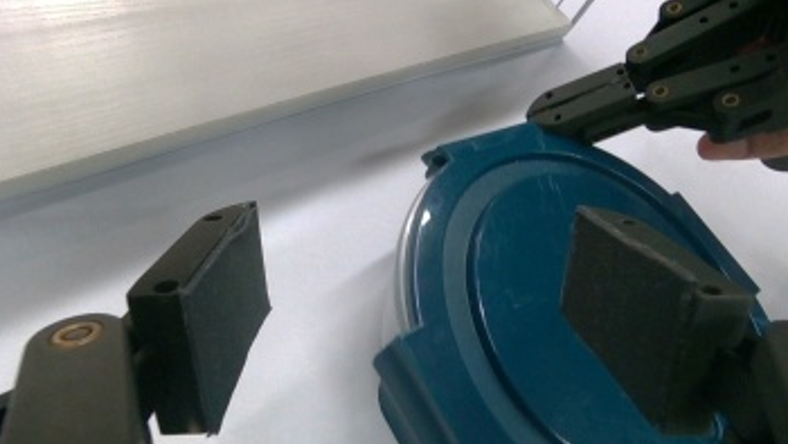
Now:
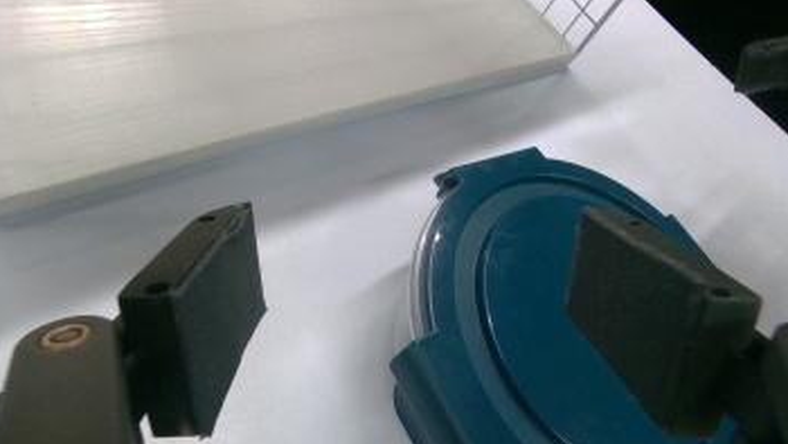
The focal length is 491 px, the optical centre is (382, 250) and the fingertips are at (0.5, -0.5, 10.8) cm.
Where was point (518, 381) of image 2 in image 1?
[512, 376]
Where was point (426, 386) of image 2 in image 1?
[412, 386]
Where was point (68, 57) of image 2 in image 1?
[12, 38]
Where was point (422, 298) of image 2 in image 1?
[407, 290]
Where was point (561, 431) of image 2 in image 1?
[557, 429]
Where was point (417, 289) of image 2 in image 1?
[402, 280]
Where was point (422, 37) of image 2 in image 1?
[408, 9]
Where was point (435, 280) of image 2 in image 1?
[422, 269]
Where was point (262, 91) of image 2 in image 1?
[234, 72]
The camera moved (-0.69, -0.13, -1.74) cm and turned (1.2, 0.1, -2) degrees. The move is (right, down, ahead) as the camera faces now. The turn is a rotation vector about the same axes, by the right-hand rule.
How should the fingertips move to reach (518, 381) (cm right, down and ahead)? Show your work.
Same point in image 1: (512, 376)
Lens distortion: small, but the point shifts too little to triangulate reliably
Depth by eye ~ 14.7 cm
Right of the camera = (x - centre x) * depth / focal length = (518 - 382) * 14.7 / 491 = 4.1 cm
Down from the camera = (y - centre y) * depth / focal length = (381 - 250) * 14.7 / 491 = 3.9 cm
Offset = (right, down, depth) - fingertips = (4.1, 3.9, 14.7) - (0.5, -0.5, 10.8) = (3.6, 4.4, 3.9) cm
Between the fingers? no
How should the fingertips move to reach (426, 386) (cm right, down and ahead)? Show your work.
Same point in image 1: (412, 386)
Lens distortion: small
Without the rotation = (412, 386) rotated by (-1.2, -0.1, 2) degrees = (406, 398)
Shift in x = 406 - 426 = -20 px
Pixels from centre = 406 - 382 = 24 px
Depth = (focal length * move right - pixels from centre * move ahead) / shift = (491 * (-0.69) - 24 * (-1.74)) / (-20) = (-338.79 - (-41.76)) / (-20) = -297.03 / (-20) = 14.9 cm
Right of the camera = (x - centre x) * depth / focal length = (426 - 382) * 14.9 / 491 = 1.3 cm
Down from the camera = (y - centre y) * depth / focal length = (386 - 250) * 14.9 / 491 = 4.1 cm
Offset = (right, down, depth) - fingertips = (1.3, 4.1, 14.9) - (0.5, -0.5, 10.8) = (0.8, 4.6, 4.1) cm
Between the fingers? no
